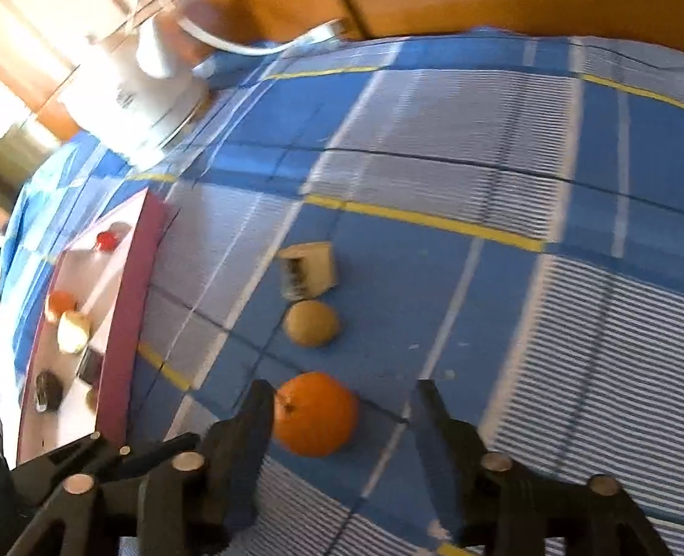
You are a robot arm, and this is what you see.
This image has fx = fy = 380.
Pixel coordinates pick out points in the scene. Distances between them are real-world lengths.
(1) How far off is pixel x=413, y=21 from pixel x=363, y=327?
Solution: 333 mm or so.
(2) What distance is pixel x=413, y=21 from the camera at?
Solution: Maybe 332 mm.
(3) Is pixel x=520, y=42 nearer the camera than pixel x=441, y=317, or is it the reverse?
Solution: Pixel x=441, y=317 is closest.
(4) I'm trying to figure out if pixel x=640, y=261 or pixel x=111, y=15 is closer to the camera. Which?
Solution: Closer: pixel x=640, y=261
